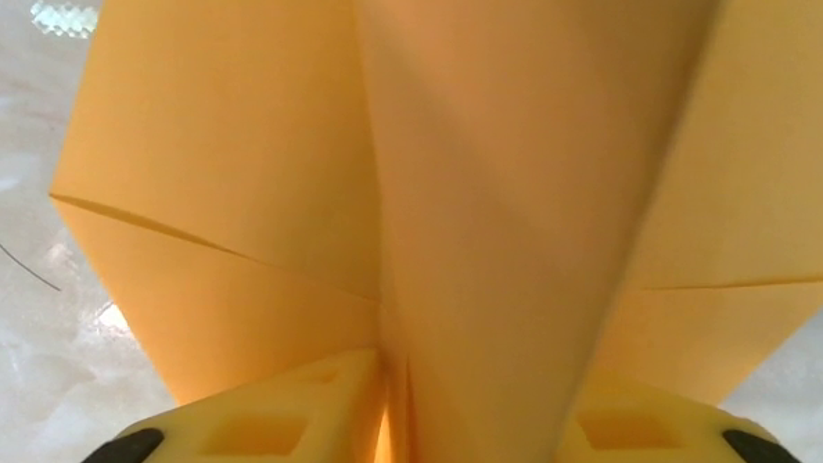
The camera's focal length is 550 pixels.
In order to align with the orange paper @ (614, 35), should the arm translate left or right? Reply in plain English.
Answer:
It's right for the orange paper @ (614, 35).
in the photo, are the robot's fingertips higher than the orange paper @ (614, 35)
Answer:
No.
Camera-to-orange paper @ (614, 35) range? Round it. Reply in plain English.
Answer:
Maybe 3 inches.
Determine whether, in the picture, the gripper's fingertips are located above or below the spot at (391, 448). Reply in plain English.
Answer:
In the picture, the gripper's fingertips are above the spot at (391, 448).
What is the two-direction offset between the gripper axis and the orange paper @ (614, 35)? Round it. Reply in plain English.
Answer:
It's 1 inch right and 2 inches up.
